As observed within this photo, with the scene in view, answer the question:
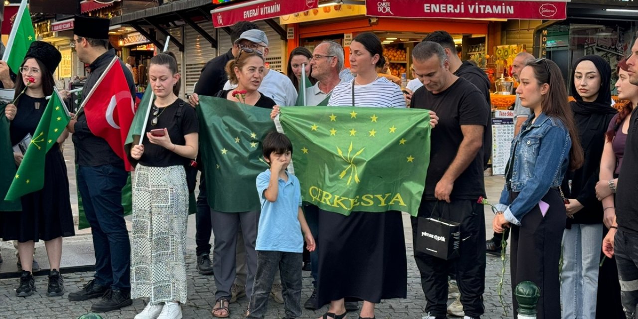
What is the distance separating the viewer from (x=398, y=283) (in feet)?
17.1

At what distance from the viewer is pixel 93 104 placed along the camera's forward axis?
222 inches

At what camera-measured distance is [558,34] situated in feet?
50.9

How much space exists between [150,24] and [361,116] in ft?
56.9

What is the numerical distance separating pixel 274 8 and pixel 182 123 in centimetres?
874

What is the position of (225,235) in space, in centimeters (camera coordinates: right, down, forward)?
(-69, 56, 561)

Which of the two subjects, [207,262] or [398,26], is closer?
[207,262]

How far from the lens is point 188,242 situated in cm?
811

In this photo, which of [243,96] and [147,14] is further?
[147,14]

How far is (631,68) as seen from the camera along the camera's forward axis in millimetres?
3705

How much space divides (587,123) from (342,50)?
2310mm

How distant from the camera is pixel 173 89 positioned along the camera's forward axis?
17.9 feet

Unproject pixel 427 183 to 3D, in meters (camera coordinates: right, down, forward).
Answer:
(0.72, 0.16, 5.07)

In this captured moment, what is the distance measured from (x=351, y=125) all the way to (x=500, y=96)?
8.08m

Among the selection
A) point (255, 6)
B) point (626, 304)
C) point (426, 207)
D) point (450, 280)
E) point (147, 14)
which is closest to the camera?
point (626, 304)

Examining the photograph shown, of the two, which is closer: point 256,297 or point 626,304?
point 626,304

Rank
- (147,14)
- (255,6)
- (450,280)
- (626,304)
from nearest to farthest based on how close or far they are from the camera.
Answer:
1. (626,304)
2. (450,280)
3. (255,6)
4. (147,14)

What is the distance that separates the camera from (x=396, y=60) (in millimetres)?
15820

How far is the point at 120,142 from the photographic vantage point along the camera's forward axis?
5.66 m

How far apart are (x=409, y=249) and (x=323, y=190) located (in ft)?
9.02

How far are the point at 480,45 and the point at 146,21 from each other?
9971 mm

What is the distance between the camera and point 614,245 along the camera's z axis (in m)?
3.89

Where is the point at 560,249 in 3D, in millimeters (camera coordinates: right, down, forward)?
(1487, 553, 4660)
